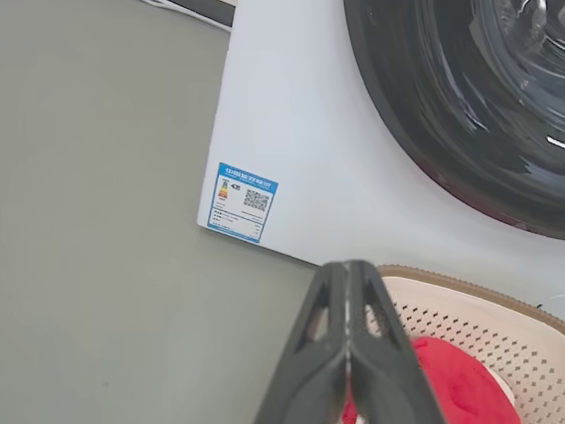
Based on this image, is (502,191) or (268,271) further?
(268,271)

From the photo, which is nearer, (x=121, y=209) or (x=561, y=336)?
(x=561, y=336)

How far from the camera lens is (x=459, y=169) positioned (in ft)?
1.625

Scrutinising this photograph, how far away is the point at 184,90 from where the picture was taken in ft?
3.262

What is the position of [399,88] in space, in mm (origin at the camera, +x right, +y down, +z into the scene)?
(115, -123, 474)

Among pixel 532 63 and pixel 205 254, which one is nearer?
pixel 532 63

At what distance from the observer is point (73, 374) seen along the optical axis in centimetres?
55.0

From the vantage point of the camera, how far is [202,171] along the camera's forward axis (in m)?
0.843

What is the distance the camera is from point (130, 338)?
60.1 cm

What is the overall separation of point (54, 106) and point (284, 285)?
0.490m

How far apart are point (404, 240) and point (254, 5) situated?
0.338 m

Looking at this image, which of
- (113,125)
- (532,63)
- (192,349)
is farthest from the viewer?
(113,125)

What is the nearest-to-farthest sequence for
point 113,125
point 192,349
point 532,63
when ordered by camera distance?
point 532,63
point 192,349
point 113,125

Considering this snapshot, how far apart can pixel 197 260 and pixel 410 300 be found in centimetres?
31.2

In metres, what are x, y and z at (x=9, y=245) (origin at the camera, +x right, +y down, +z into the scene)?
(-0.344, 0.043, 0.665)

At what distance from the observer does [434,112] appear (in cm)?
47.4

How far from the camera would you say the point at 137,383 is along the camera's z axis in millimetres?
567

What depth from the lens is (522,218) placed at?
49.5 centimetres

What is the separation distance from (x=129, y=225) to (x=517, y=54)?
0.551 metres

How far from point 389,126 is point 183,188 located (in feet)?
1.318

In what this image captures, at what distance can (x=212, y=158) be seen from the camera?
26.30 inches

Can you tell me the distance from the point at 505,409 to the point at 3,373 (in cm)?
56.4

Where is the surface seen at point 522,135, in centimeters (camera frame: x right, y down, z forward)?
(23.9, -7.8, 46.2)
